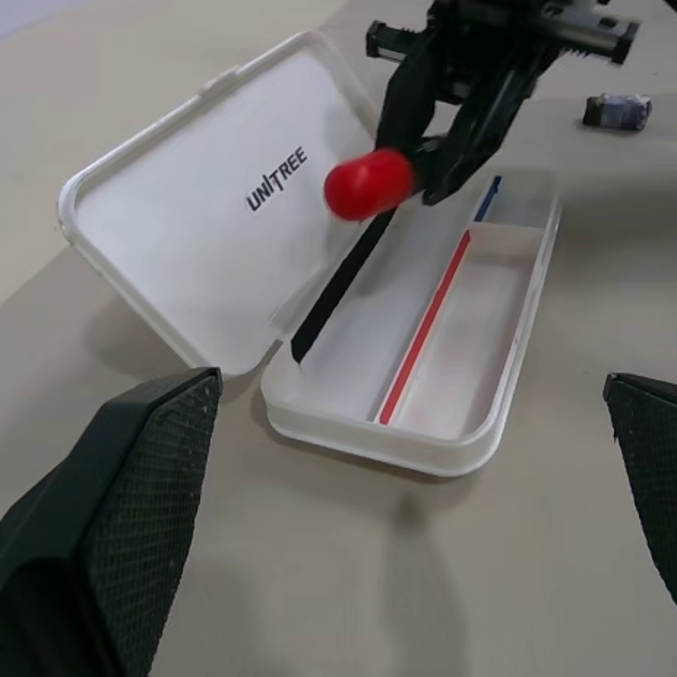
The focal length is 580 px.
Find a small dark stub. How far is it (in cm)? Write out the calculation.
Position in the image: (616, 111)
Opposite edges: (585, 111), (650, 115)
Span in pixels = √((650 − 585)² + (115 − 111)²) = 65 px
True span ≈ 3.9 cm
Distance = focal length × true span / span in pixels = 580 × 3.9 / 65 = 34.8 cm
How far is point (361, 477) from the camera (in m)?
0.198
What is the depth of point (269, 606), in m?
0.167
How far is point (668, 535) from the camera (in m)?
0.082
